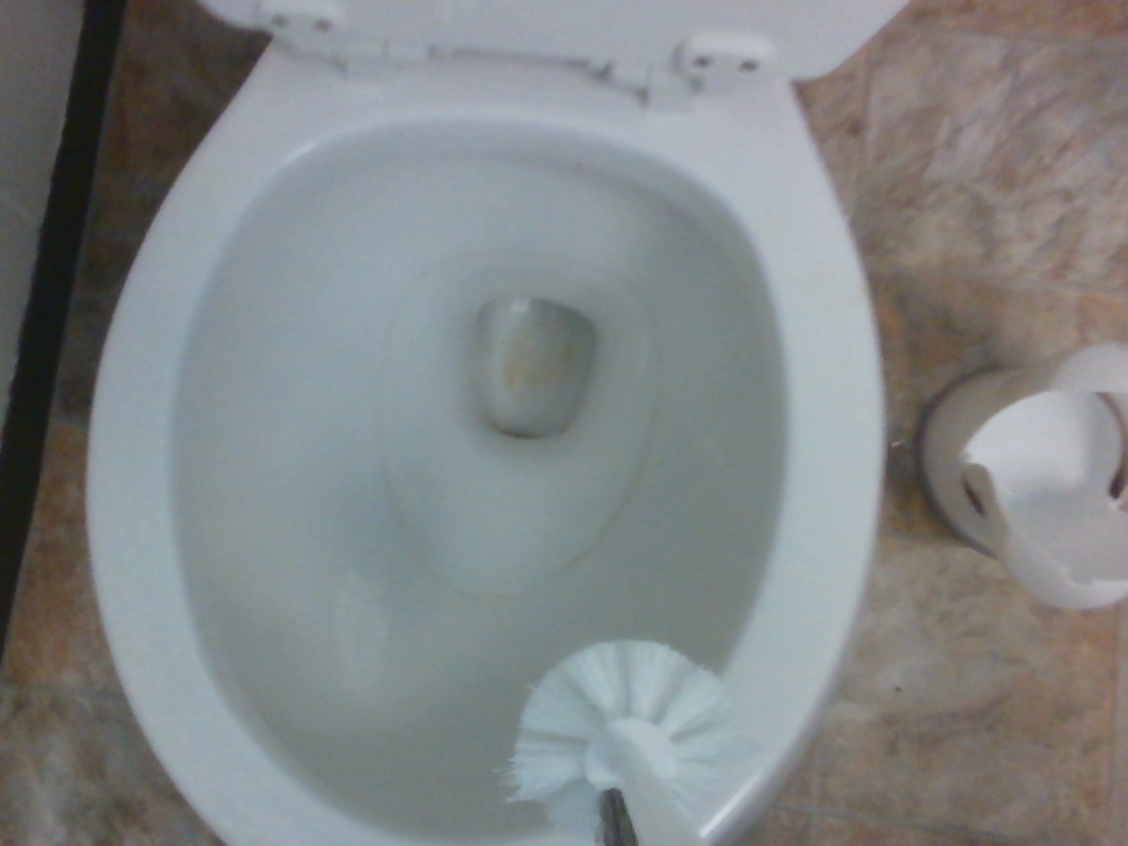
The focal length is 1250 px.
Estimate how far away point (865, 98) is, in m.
0.960
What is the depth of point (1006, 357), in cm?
91.6
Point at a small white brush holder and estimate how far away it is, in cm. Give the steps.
Location: (1023, 448)
Edges: (1027, 370), (1027, 589)
Span in the image = 589 - 370 = 219 px
Real span: about 13.8 cm
Depth = focal length * real span / span in the image = 1250 * 13.8 / 219 = 78.8 cm
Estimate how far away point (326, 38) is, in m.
0.518
